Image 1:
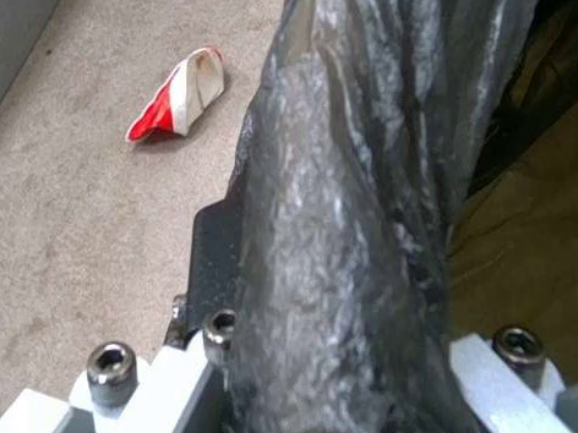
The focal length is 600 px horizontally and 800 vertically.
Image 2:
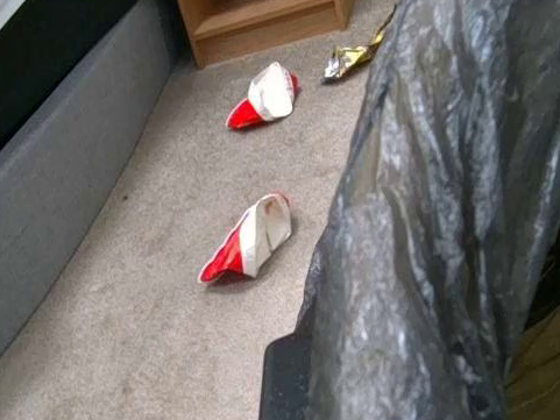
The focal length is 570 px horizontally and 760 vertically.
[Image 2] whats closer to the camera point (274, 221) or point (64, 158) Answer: Point (274, 221) is the nearer one.
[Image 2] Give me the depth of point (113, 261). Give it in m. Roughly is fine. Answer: Point (113, 261) sits about 0.88 metres away.
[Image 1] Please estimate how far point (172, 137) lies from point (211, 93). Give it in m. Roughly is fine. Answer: The distance is about 0.07 metres.
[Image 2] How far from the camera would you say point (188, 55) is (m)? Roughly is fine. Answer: 1.37 metres, roughly.
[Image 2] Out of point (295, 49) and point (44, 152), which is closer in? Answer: I'd say point (44, 152).
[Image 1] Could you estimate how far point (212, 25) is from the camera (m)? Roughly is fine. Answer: That's 0.87 metres.
